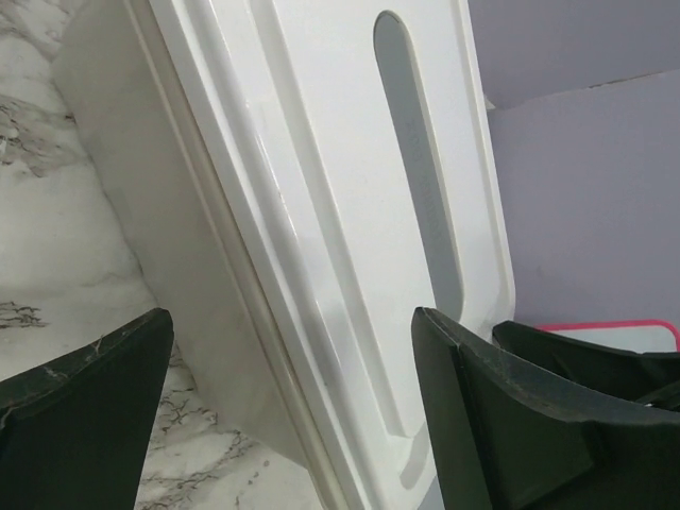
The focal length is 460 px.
1. How much distance separates the camera from pixel (310, 434)?
202 millimetres.
2. Need to know the nearer one: pixel (95, 477) or pixel (639, 27).
Pixel (95, 477).
3. Camera-to-pixel (502, 236) range?
333 millimetres.
4. which one is more distant pixel (459, 319) or pixel (193, 256)
Pixel (459, 319).
5. Tell me if pixel (6, 137) is nearer to the camera than 100 millimetres. True or false?
False.
6. I need the actual distance from pixel (310, 434) to pixel (95, 477), not the on-screen one.
122 millimetres.
